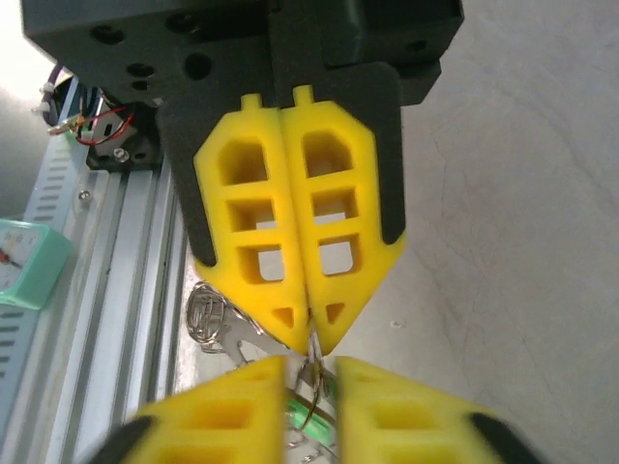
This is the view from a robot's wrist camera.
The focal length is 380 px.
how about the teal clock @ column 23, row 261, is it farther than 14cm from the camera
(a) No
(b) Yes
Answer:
b
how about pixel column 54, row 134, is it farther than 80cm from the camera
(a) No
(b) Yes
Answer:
a
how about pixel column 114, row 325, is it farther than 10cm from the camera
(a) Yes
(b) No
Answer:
a
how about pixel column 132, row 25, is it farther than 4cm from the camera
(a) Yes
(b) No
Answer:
a
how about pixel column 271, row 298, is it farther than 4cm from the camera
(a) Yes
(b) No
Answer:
a
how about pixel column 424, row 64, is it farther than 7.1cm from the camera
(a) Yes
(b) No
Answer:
a
